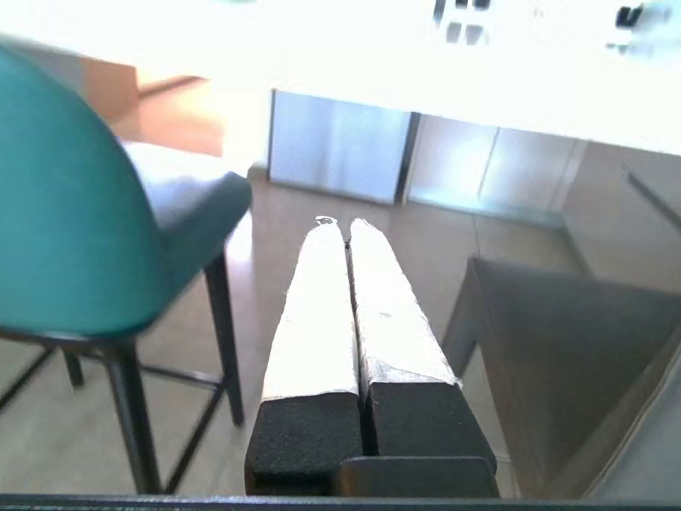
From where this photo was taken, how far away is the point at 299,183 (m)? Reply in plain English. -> Close to 2.229 metres.
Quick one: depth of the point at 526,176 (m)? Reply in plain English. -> It's 2.119 metres away.
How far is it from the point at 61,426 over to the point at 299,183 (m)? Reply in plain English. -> ~1.535 metres
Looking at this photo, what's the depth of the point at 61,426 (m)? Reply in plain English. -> 0.933 metres.
